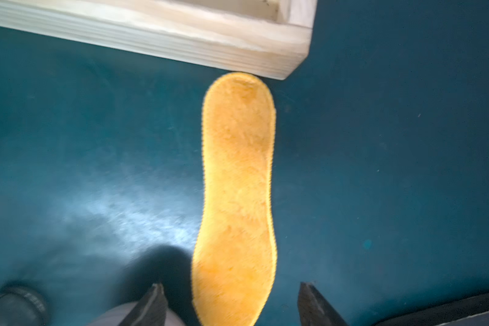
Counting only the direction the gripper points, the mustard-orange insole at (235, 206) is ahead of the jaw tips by 95 mm.
